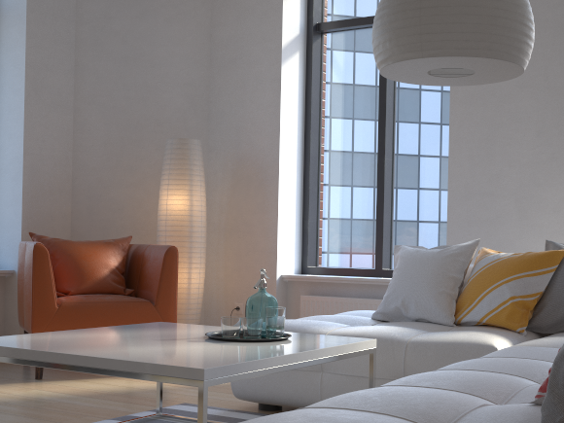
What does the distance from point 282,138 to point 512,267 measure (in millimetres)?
2585

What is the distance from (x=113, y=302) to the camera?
518 cm

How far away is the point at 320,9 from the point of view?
21.8 feet

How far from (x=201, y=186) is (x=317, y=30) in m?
1.54

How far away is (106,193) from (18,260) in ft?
3.51

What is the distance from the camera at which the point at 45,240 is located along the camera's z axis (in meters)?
5.52

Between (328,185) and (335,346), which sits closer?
(335,346)

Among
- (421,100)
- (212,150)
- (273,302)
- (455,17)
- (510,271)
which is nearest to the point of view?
(455,17)

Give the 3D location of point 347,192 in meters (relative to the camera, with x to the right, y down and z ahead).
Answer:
(0.49, -0.15, 6.48)

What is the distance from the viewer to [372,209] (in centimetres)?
635

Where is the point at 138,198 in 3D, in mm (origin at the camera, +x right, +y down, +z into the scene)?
(-1068, -92, 6490)

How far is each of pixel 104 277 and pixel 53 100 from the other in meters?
1.55

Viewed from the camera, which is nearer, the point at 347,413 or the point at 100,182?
the point at 347,413

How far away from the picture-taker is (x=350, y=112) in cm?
650

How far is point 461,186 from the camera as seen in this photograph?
5500 mm

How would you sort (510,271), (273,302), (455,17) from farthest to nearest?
1. (510,271)
2. (273,302)
3. (455,17)

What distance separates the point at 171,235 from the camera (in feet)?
19.7

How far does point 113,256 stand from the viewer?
18.3 feet

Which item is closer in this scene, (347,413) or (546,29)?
(347,413)

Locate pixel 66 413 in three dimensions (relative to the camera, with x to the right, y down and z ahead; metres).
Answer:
(-1.00, 0.94, 4.01)

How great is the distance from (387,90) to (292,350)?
365 centimetres

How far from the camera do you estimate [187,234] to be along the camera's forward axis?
6.02 metres

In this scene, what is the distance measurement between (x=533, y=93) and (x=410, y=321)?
182 cm
